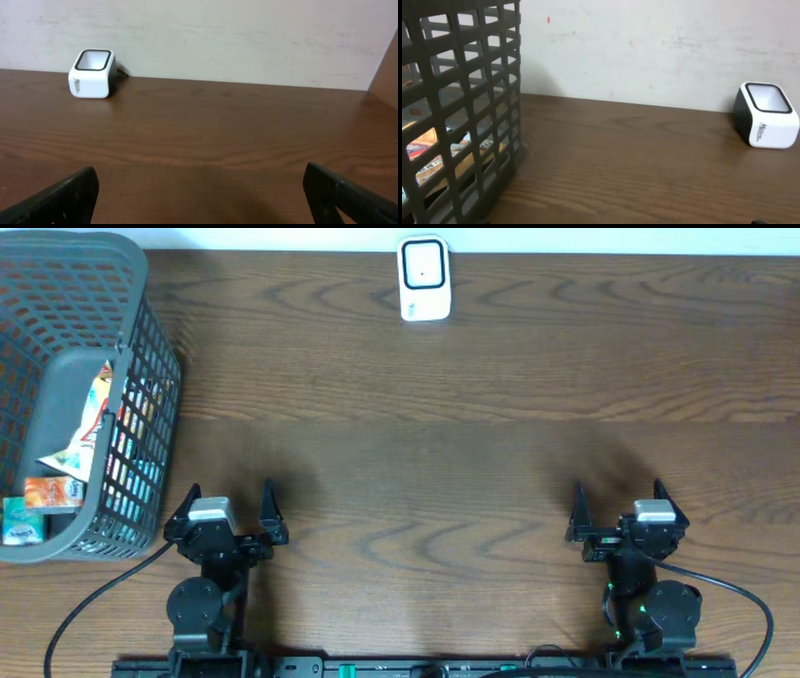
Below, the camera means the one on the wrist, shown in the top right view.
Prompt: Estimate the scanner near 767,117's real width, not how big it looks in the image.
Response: About 4.8 inches

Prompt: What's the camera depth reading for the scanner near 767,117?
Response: About 17.7 inches

